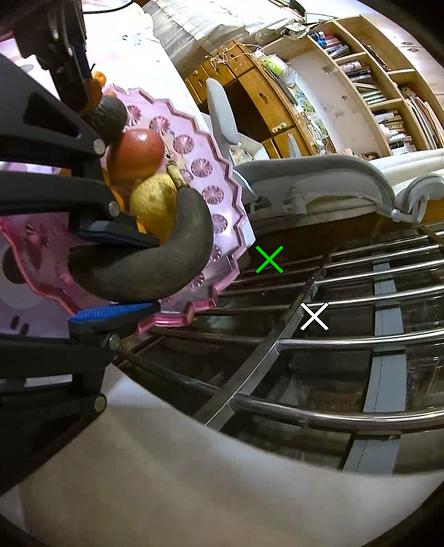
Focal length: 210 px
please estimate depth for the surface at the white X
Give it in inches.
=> around 13.4 inches
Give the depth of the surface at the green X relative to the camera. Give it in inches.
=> around 35.4 inches
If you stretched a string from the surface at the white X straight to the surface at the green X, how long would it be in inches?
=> around 22.8 inches
